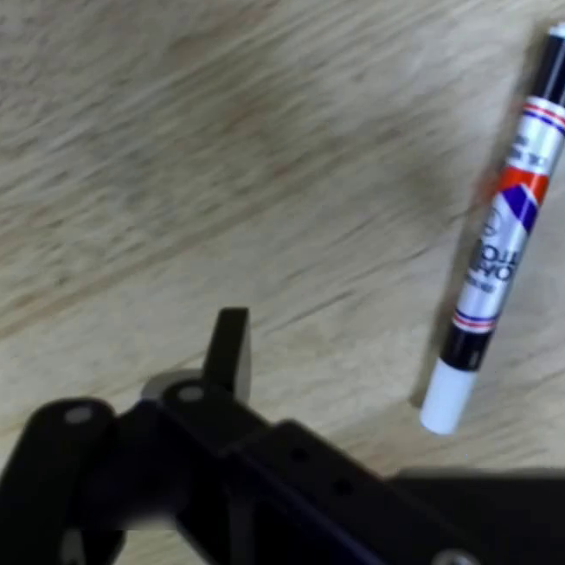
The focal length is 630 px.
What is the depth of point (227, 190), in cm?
21.1
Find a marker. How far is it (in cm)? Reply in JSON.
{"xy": [509, 209], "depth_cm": 20.7}
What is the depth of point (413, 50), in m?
0.197
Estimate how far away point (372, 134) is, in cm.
20.6
